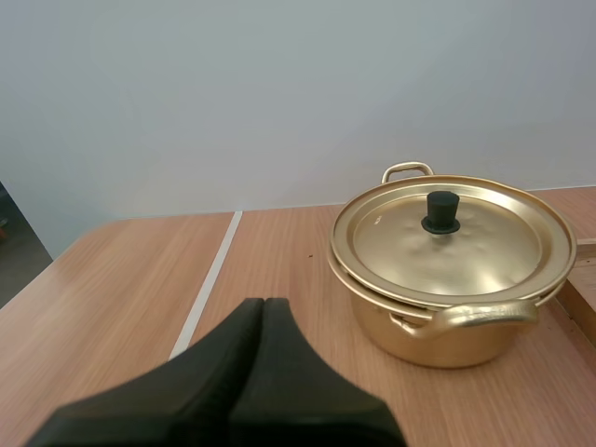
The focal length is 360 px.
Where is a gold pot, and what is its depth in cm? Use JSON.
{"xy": [450, 261], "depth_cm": 23.7}
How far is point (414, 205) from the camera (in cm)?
30.4
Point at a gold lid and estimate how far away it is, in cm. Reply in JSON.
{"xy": [509, 246], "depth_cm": 25.3}
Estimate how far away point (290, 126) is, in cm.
43.7
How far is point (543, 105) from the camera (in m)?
0.403
